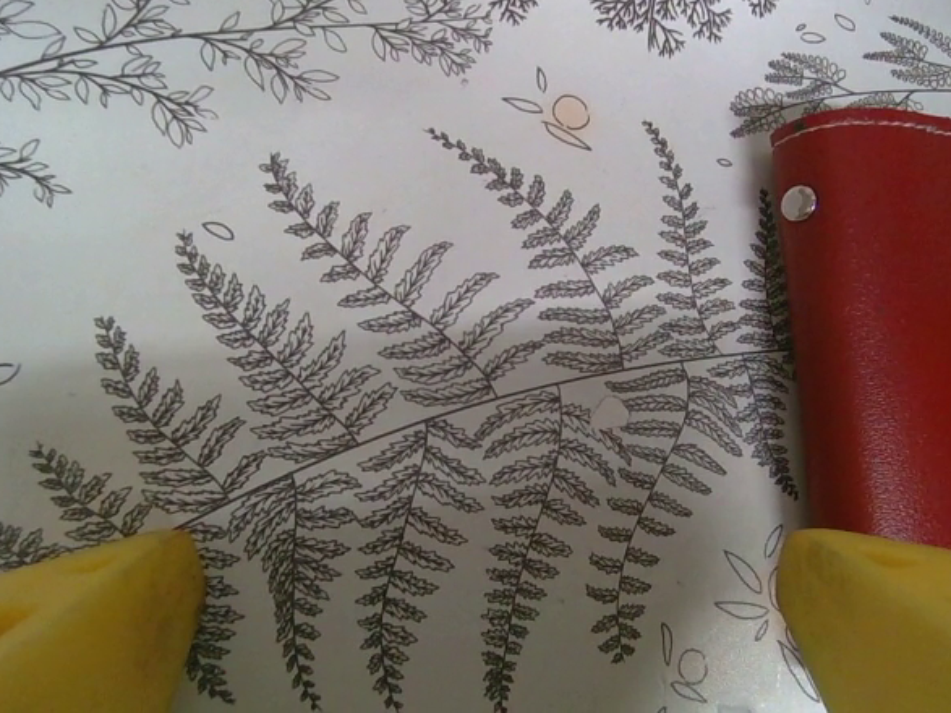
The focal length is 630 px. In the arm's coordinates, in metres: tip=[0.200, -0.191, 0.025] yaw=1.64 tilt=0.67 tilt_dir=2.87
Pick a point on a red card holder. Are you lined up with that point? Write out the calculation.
Red card holder: at (901, 247)
Where the gripper would land, going straight down: (491, 541)
Gap right in the image ~ 0.074 m
Gap up in the image ~ 0.050 m
Image right, in the arm's axes = (cos(yaw), sin(yaw)) = (cos(1.64), sin(1.64)) = (-0.069, 0.998)
Image up, in the arm's axes = (-sin(yaw), cos(yaw)) = (-0.998, -0.069)
Move = gap right * image right + gap up * image up = 0.074 * (-0.069, 0.998) + 0.050 * (-0.998, -0.069) = (-0.055, 0.070) m
New position = tip + move = (0.200, -0.191) + (-0.055, 0.070) = (0.145, -0.121) m
Distance to move = sqrt((-0.055)**2 + 0.070**2) = 0.089 m
Lined up (within 0.02 m)? 0.089 >= 0.02, so no
